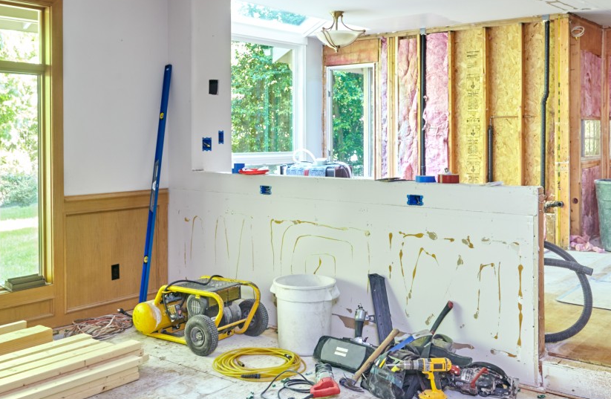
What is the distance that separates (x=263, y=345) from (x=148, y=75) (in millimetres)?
2585

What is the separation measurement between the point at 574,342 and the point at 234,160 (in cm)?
581

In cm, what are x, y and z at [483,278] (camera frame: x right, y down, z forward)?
(111, 50, 459)

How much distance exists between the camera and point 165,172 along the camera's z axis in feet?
21.1

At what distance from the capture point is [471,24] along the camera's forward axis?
929cm

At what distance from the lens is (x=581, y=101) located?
879cm

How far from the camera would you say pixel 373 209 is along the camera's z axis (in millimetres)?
5135

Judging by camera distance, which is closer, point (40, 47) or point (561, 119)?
point (40, 47)

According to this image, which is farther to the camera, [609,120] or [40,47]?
[609,120]

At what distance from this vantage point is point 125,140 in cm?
605

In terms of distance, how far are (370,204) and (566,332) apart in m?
1.54

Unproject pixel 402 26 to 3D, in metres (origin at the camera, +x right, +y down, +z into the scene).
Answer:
(1.21, -2.21, 9.30)

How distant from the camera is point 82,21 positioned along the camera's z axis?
5.67 metres

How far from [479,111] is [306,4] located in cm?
293

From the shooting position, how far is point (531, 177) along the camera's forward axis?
30.0ft

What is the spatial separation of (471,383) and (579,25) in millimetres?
5792

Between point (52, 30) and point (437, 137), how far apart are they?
5.76 m

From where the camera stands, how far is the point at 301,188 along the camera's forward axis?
5.53 meters

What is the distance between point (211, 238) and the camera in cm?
614

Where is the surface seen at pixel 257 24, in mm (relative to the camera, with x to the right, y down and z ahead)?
(-644, -2287, 9389)
